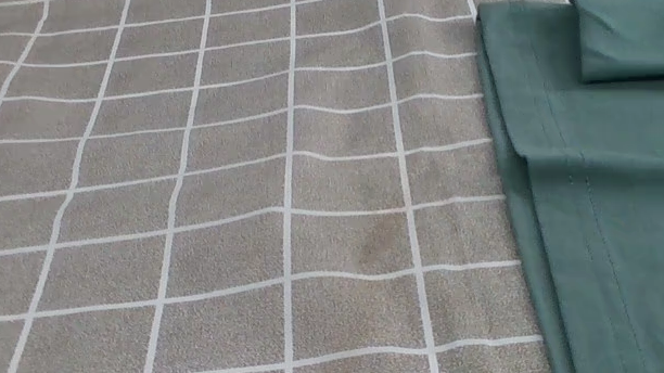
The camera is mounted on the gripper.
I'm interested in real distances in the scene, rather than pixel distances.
**For the log: distance between the point at column 420, row 337 and the point at column 380, row 325?**
0.015 meters

**From the camera, how far is the point at column 310, row 256?**
0.360 meters

**Please report the distance between the lens and the point at column 24, row 16.**
0.568 meters

**Which of the two, the point at column 380, row 325 or the point at column 175, row 200, is further from the camera?**
The point at column 175, row 200

